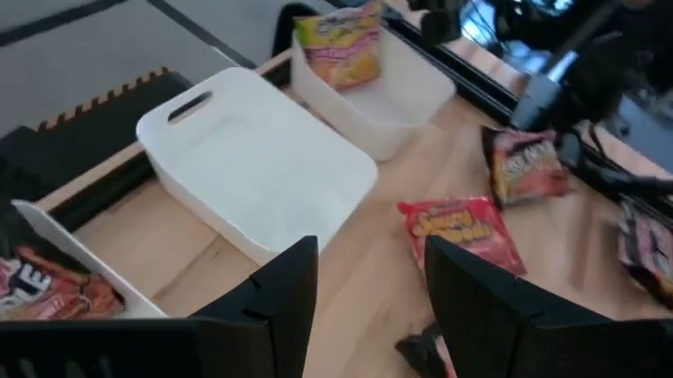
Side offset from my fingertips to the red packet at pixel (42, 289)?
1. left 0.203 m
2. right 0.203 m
1
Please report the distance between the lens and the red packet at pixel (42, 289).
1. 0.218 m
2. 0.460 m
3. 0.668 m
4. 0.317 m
1
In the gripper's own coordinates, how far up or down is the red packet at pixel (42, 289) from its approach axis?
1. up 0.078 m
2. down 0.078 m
2
